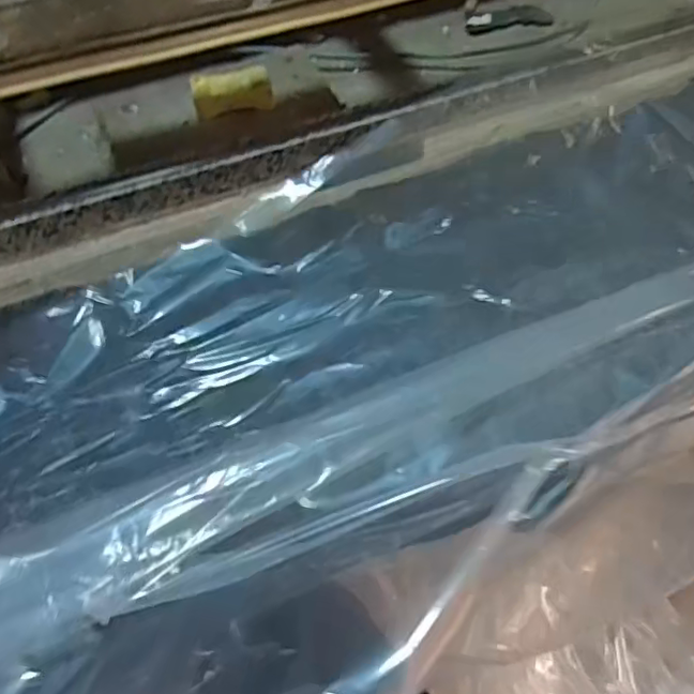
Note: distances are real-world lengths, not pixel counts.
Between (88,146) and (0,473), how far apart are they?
0.222 meters

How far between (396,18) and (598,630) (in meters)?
0.679

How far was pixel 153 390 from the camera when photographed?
32.6 cm

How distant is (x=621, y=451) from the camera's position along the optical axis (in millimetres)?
291

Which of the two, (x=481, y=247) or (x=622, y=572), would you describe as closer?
(x=481, y=247)

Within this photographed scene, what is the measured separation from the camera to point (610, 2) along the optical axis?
19.78 inches

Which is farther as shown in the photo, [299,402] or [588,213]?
[588,213]

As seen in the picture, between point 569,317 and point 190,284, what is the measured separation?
0.209 meters

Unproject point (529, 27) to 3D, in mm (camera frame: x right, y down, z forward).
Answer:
(140, -246, 493)

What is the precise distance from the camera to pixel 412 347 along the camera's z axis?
0.342m

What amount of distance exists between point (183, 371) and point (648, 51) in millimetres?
388

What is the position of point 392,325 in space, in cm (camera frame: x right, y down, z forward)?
(2.5, -1.2, 34.7)

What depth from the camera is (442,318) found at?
13.79 inches

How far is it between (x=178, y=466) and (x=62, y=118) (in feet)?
0.854

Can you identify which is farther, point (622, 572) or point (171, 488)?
point (622, 572)

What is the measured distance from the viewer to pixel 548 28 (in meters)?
0.493

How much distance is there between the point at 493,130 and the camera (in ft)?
1.439

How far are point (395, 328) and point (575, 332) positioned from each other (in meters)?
0.098

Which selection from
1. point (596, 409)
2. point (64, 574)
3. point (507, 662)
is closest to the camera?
point (64, 574)

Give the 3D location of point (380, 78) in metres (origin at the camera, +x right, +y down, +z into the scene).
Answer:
(0.024, -0.192, 0.459)

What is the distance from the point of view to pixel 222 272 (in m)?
0.356

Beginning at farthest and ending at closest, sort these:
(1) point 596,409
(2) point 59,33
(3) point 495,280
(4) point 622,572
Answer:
1. (4) point 622,572
2. (3) point 495,280
3. (1) point 596,409
4. (2) point 59,33

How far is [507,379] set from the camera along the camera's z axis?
0.334 metres
